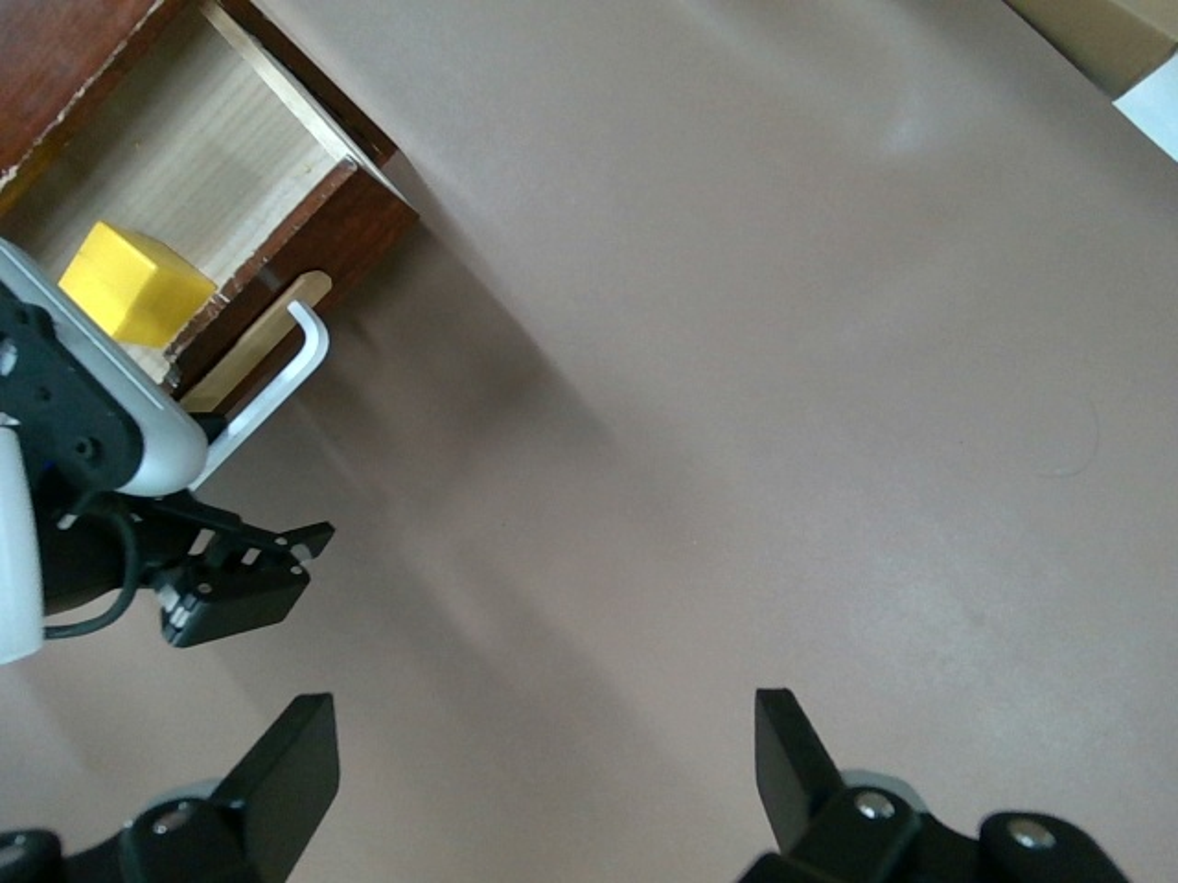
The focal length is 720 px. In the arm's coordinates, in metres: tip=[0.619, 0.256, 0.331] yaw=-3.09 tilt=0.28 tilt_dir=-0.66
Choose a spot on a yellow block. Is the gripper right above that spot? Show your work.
Yellow block: pixel (124, 276)
Where the gripper would land: (675, 561)
Error right in the picture ~ -0.280 m
Error up in the picture ~ 0.167 m
Picture right, in the arm's axes = (cos(yaw), sin(yaw)) = (cos(-3.09), sin(-3.09)) = (-0.999, -0.052)
Picture up, in the arm's axes = (-sin(yaw), cos(yaw)) = (0.052, -0.999)
Move = error right * picture right + error up * picture up = -0.280 * (-0.999, -0.052) + 0.167 * (0.052, -0.999) = (0.288, -0.152) m
Goal = tip + move = (0.619, 0.256) + (0.288, -0.152) = (0.907, 0.104) m
Length of the move = sqrt(0.288**2 + (-0.152)**2) = 0.326 m
Lined up (within 0.02 m)? 0.326 >= 0.02, so no
